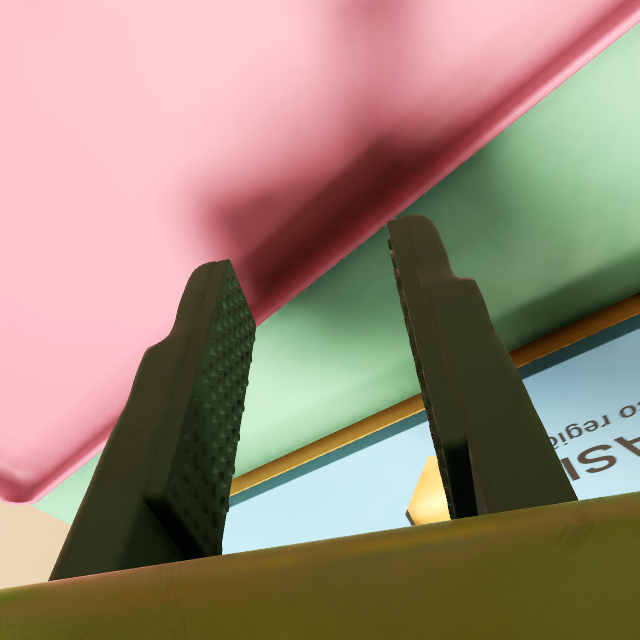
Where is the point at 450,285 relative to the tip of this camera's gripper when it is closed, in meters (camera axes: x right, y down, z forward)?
(0.025, 0.012, -0.048)

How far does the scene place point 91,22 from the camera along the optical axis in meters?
0.166

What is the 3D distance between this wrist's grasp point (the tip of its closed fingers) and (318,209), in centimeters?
6.2

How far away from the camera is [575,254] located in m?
0.218

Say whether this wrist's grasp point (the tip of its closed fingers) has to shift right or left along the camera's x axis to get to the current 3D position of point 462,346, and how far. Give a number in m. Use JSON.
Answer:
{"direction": "right", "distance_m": 0.023}

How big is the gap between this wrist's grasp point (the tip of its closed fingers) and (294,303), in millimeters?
88

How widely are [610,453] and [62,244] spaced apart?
267 millimetres

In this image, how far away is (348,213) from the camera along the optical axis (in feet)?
0.662

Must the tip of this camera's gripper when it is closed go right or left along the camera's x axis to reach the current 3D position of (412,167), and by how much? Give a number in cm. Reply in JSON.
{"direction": "right", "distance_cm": 3.4}

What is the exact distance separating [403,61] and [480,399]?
138 mm

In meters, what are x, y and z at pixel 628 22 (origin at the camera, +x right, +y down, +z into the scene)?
(0.089, -0.085, 0.152)

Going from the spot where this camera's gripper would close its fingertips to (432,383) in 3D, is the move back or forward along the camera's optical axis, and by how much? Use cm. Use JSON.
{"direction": "back", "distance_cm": 6.6}

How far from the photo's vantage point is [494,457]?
0.065 m

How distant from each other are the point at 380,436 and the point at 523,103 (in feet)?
0.518

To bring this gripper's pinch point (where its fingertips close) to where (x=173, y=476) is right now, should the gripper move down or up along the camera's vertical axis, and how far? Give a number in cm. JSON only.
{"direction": "down", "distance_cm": 4.1}

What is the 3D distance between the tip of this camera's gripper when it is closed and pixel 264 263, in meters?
0.074

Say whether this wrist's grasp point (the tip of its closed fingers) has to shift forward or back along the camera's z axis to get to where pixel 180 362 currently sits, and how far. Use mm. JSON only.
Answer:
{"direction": "back", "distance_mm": 46}

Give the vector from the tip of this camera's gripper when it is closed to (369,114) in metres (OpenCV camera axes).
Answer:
(0.018, -0.053, 0.037)

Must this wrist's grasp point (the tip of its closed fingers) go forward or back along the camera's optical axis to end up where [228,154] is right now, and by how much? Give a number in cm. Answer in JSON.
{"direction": "forward", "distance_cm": 4.5}

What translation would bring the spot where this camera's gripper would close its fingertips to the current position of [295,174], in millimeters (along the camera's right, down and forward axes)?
(-8, -36, 49)
